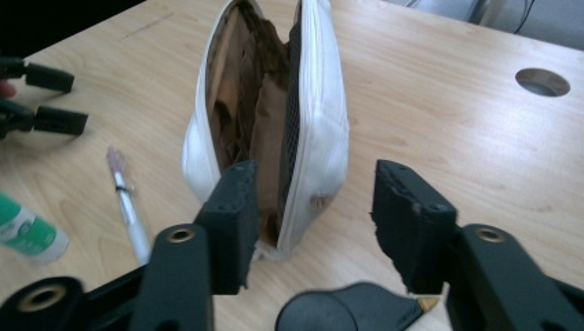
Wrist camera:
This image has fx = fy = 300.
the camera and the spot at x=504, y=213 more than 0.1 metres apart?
Yes.
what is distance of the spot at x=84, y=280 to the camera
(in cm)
~21.0 centimetres.
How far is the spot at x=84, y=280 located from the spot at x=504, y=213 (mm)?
~312 millimetres.
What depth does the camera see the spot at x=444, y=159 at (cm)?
~26.0 centimetres.
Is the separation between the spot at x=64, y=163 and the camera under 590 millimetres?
Yes.
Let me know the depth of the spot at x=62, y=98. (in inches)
~13.3 inches.
